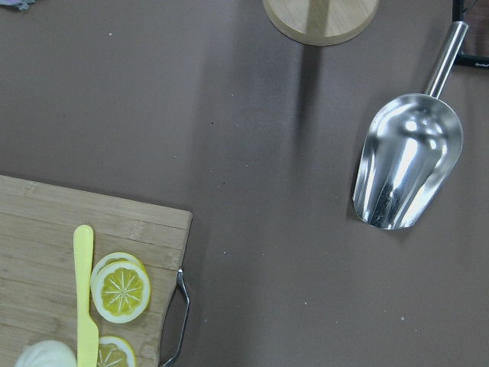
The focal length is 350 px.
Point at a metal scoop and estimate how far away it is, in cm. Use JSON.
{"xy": [409, 169], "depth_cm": 38.2}
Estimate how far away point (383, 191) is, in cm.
38.4
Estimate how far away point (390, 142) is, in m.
0.385
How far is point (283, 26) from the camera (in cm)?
44.6
